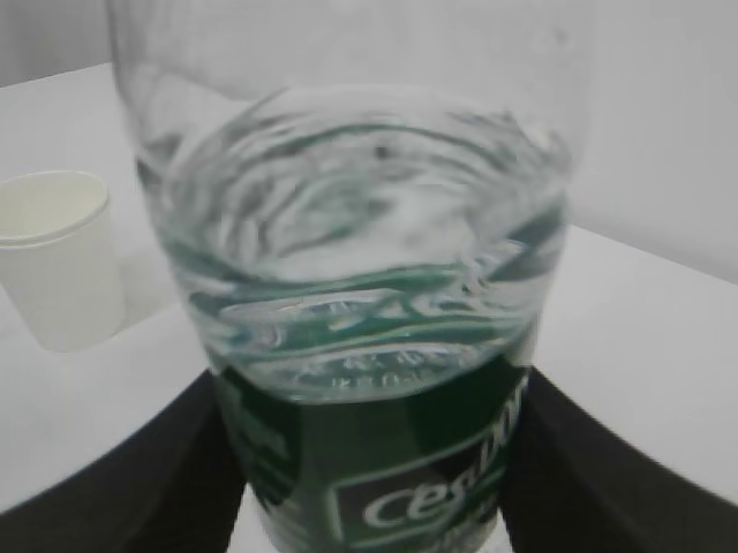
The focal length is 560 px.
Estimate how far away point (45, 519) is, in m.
0.063
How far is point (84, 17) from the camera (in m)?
0.832
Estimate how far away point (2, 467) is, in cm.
27.3
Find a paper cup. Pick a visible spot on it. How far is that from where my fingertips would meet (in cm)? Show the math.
Where the fingertips would meet: at (366, 374), depth: about 12.1 cm
Paper cup: at (60, 275), depth: about 31.1 cm
Forward = object depth - fingertip depth = 31.1 - 12.1 = 19.0 cm
Right of the fingertips: about -16.8 cm
Down from the fingertips: about -1.5 cm
Total distance = sqrt(forward^2 + right^2 + down^2) = sqrt(19.0^2 + (-16.8)^2 + (-1.5)^2) = 25.4 cm
